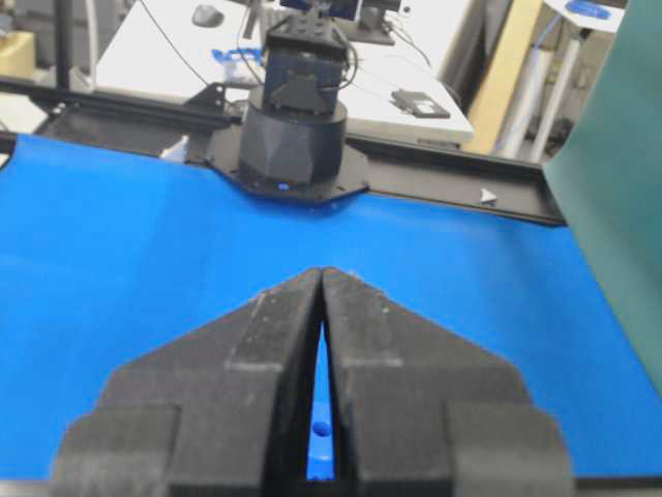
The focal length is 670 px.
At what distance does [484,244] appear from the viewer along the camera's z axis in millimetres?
770

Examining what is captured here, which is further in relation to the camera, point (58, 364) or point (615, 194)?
point (615, 194)

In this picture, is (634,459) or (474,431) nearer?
(474,431)

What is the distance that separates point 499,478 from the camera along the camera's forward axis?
0.078m

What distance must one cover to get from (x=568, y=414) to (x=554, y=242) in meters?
0.296

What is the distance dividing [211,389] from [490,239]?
725 mm

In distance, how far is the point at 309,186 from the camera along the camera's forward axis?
0.776m

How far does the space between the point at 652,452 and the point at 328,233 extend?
1.220ft

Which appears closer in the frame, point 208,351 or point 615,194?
point 208,351

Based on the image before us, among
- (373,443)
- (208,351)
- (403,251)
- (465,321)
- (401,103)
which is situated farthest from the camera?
(401,103)

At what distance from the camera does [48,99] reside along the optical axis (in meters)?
0.916

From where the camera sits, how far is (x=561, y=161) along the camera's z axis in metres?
0.802

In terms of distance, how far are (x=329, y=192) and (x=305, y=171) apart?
0.124 ft

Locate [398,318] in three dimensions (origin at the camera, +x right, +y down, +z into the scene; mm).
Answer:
(12, 10, 115)

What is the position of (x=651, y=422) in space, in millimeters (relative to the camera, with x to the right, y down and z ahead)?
(273, 138, 564)

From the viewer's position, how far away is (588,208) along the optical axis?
0.727 metres

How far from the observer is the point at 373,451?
76mm

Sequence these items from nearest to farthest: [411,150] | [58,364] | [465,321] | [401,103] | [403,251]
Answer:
[58,364]
[465,321]
[403,251]
[411,150]
[401,103]

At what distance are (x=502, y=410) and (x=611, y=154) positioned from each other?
0.667 m

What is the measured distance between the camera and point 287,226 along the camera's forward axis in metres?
0.730

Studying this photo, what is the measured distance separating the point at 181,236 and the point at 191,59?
0.647 m

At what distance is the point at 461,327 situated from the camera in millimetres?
629

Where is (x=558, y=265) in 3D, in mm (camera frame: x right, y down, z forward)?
(261, 8, 757)
